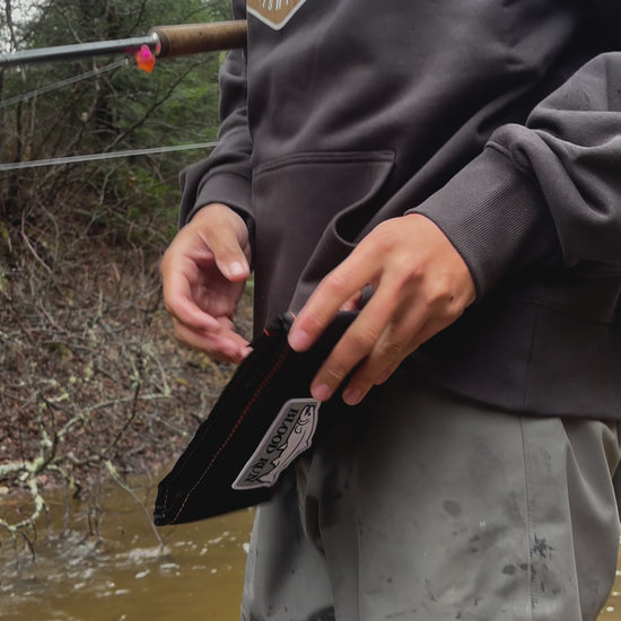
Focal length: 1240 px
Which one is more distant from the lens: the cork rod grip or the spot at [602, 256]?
cork rod grip
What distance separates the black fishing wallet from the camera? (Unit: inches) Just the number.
38.5
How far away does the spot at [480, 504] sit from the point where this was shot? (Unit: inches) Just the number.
37.3
